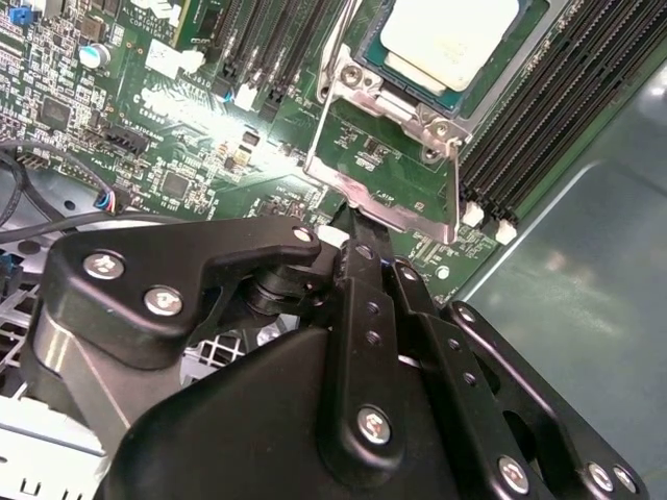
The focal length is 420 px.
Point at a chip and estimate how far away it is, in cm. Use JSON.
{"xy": [54, 115], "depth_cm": 18.3}
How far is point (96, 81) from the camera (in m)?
0.176
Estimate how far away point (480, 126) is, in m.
0.187
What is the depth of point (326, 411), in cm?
6.5
